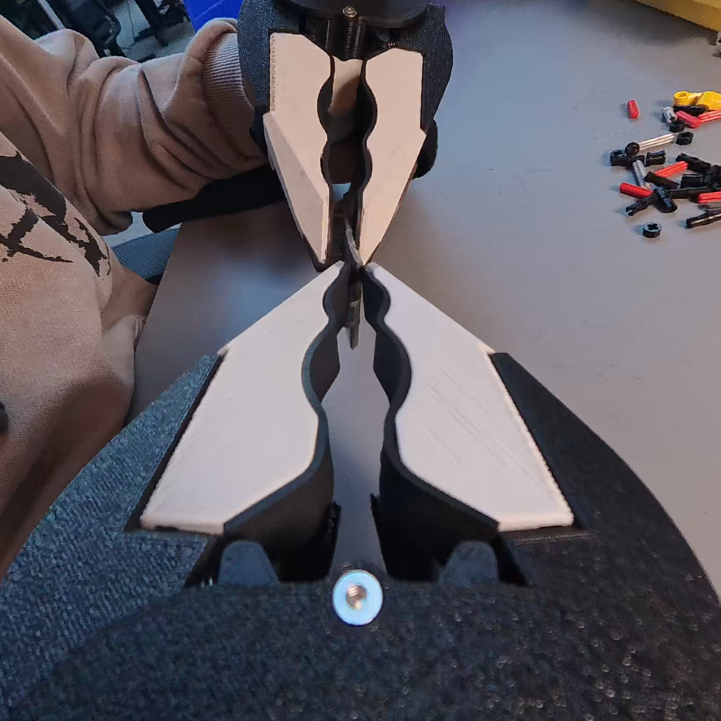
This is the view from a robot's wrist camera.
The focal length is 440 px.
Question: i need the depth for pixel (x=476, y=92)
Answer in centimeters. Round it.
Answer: ~34 centimeters

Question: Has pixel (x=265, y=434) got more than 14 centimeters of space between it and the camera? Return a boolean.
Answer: false

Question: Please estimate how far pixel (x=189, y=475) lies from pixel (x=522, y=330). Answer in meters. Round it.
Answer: ~0.17 meters

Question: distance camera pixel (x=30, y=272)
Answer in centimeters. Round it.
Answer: ~23 centimeters

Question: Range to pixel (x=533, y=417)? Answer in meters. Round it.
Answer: ~0.08 meters

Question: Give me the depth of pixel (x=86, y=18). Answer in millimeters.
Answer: ~2841 millimeters

